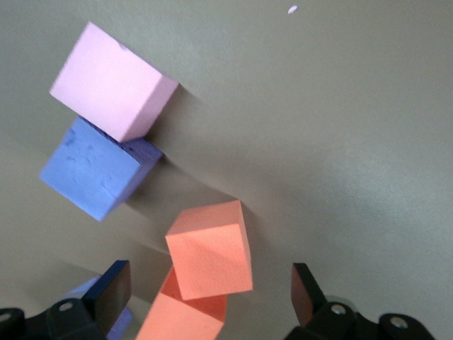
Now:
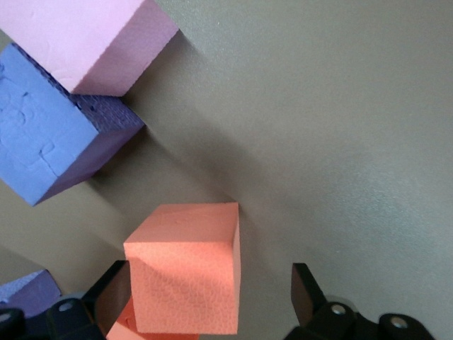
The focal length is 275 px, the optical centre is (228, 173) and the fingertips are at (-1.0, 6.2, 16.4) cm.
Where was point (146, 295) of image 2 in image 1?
[185, 271]
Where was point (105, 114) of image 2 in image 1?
[139, 151]
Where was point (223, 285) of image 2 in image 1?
[237, 255]
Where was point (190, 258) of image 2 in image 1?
[212, 240]
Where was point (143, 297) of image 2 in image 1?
[183, 273]
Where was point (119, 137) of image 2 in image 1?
[151, 165]
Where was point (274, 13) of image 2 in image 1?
[244, 63]
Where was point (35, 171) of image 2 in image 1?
[99, 196]
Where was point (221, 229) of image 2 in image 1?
[230, 218]
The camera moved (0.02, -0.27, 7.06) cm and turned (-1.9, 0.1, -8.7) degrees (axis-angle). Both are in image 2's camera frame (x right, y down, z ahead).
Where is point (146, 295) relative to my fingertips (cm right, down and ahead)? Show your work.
In image 1: (185, 271)
Lens distortion: small
Without the rotation = (185, 271) rotated by (1.9, -0.1, 8.7) degrees = (171, 253)
Parallax in y = 253 - 295 = -42 px
Pixels from centre = 253 - 173 = 80 px
Depth = (focal length × move down - pixels from centre × move ahead) / parallax = (275 × (-0.27) - 80 × 7.06) / (-42) = (-74.25 - 564.8) / (-42) = -639.05 / (-42) = 15.2 cm
Right of the camera = (x - centre x) × depth / focal length = (146 - 228) × 15.2 / 275 = -4.5 cm
Down from the camera = (y - centre y) × depth / focal length = (295 - 173) × 15.2 / 275 = 6.7 cm
From the fingertips = (right, down, depth) - fingertips = (-4.5, 6.7, 15.2) - (-1.0, 6.2, 16.4) = (-3.5, 0.5, -1.2) cm
Between the fingers? maybe
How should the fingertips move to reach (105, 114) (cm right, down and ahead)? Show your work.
In image 1: (139, 151)
Lens distortion: small
Without the rotation = (139, 151) rotated by (1.9, -0.1, 8.7) degrees = (143, 128)
Parallax in x = 143 - 105 = 38 px
Pixels from centre = 143 - 228 = -85 px
Depth = (focal length × move right - pixels from centre × move ahead) / parallax = (275 × 0.02 - (-85) × 7.06) / 38 = (5.5 - (-600.1)) / 38 = 605.6 / 38 = 15.9 cm
Right of the camera = (x - centre x) × depth / focal length = (105 - 228) × 15.9 / 275 = -7.1 cm
Down from the camera = (y - centre y) × depth / focal length = (114 - 173) × 15.9 / 275 = -3.4 cm
From the fingertips = (right, down, depth) - fingertips = (-7.1, -3.4, 15.9) - (-1.0, 6.2, 16.4) = (-6.1, -9.6, -0.5) cm
Between the fingers? no
